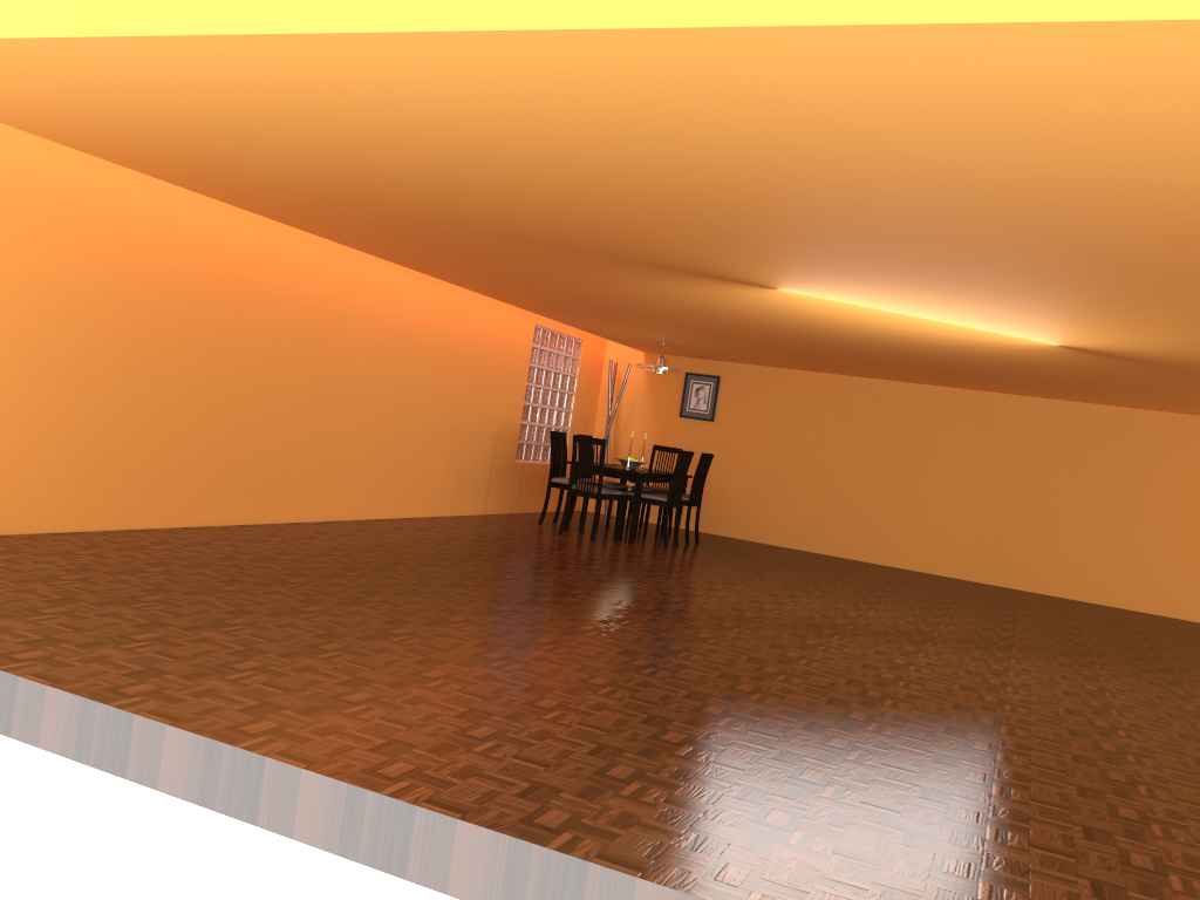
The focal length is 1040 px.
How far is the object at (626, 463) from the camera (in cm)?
892.4
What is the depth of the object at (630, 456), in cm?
864.8
